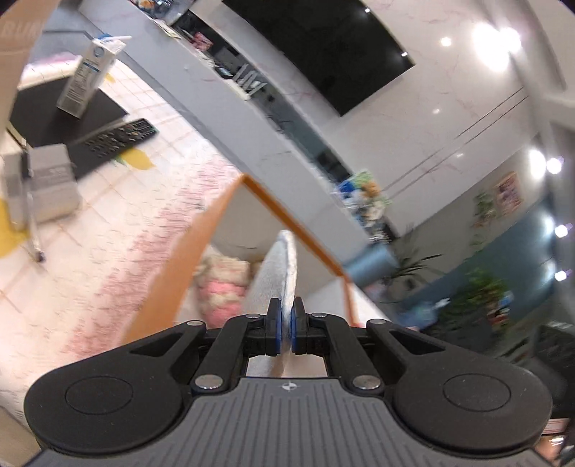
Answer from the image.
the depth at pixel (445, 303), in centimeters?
Approximately 247.2 cm
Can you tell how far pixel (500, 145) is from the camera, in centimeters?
Approximately 167.6 cm
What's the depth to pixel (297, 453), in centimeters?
Approximately 4.2 cm
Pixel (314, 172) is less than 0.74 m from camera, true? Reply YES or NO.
NO
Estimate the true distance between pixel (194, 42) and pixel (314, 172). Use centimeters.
Approximately 131.3 cm
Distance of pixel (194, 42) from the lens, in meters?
Approximately 1.428 m
